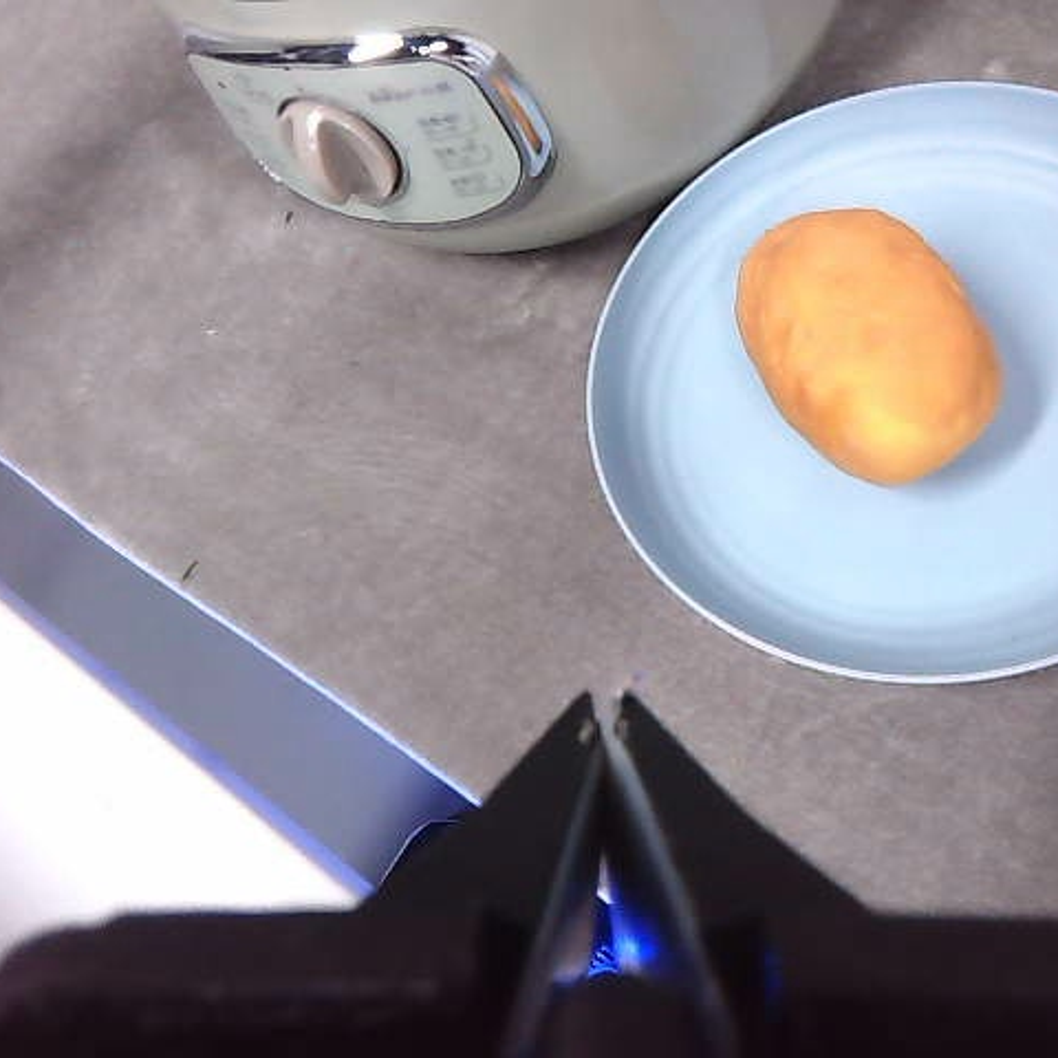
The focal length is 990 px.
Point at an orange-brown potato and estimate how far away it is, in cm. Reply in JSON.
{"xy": [869, 347], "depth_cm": 26.5}
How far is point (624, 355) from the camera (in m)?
0.336
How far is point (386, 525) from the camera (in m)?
0.359
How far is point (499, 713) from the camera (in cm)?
32.1
